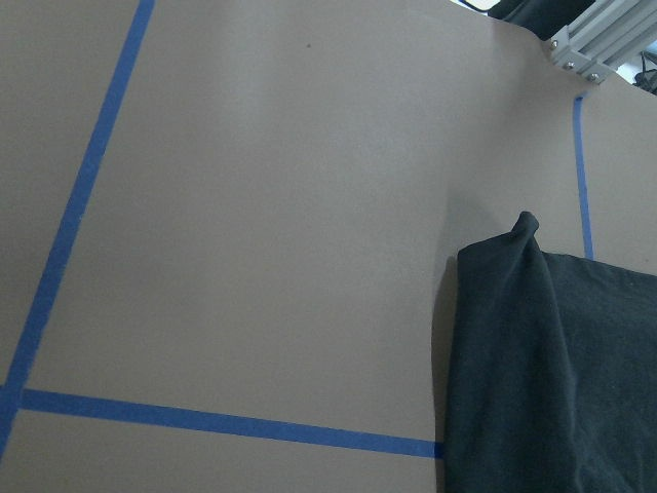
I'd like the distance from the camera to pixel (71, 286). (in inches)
Approximately 10 inches
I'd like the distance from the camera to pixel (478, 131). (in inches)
Approximately 16 inches
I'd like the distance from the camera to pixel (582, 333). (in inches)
Approximately 15 inches
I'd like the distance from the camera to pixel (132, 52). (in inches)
Approximately 13 inches
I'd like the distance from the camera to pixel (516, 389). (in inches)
Approximately 13 inches
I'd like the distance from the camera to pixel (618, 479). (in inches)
Approximately 13 inches
